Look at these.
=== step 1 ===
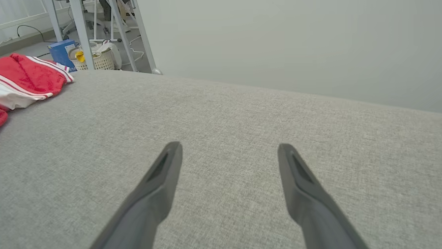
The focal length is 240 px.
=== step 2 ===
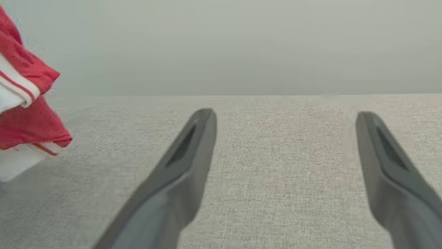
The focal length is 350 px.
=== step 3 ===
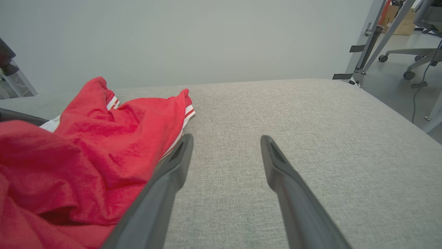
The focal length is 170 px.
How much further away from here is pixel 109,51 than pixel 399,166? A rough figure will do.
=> Estimated 32 centimeters.
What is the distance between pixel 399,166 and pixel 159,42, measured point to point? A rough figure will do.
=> They're about 56 centimeters apart.
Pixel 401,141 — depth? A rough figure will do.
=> The camera is 22 centimeters from pixel 401,141.
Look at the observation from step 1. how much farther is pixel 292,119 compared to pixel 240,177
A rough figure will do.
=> Close to 6 centimeters.
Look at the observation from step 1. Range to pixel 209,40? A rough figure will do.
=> I'd estimate 56 centimeters.
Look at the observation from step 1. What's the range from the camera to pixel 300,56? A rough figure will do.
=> The depth is 46 centimeters.
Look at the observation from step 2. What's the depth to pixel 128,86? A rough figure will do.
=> I'd say 72 centimeters.
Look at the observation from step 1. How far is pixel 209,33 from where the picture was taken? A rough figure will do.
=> The depth is 55 centimeters.
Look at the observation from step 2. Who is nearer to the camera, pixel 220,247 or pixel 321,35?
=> That's pixel 220,247.
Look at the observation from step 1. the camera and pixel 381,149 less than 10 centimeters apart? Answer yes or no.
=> no
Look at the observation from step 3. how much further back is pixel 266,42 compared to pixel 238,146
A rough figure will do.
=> Pixel 266,42 sits 27 centimeters further back.
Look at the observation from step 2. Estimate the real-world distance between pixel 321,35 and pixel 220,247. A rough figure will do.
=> 39 centimeters
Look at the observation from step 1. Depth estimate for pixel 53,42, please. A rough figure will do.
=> I'd say 221 centimeters.
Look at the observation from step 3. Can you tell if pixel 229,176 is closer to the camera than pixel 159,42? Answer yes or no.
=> yes
